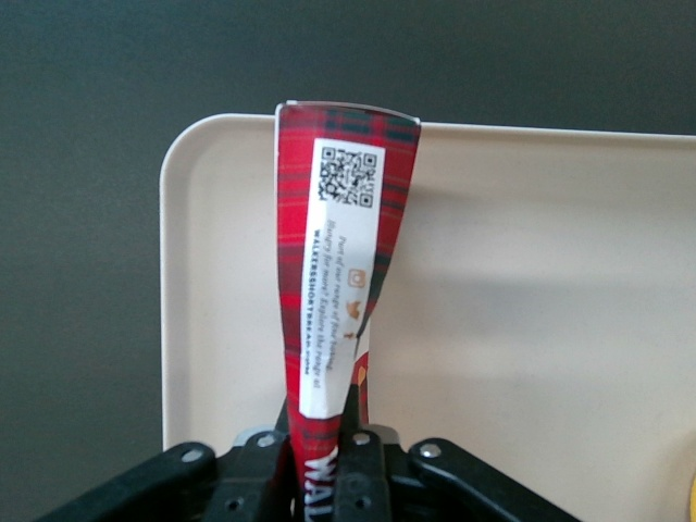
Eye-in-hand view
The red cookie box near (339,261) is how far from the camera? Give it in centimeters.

about 11 cm

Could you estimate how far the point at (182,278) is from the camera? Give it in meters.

about 0.21 m

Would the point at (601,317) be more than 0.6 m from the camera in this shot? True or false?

false

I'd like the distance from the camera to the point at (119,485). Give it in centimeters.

about 10 cm

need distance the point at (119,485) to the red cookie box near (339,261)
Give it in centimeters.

about 7 cm

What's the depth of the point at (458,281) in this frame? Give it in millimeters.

about 230 mm

